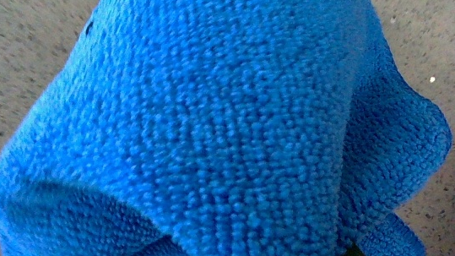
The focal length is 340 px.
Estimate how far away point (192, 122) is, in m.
0.06
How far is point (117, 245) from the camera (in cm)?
8.1
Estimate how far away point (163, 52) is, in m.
0.07
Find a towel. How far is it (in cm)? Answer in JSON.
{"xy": [222, 113], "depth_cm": 6.2}
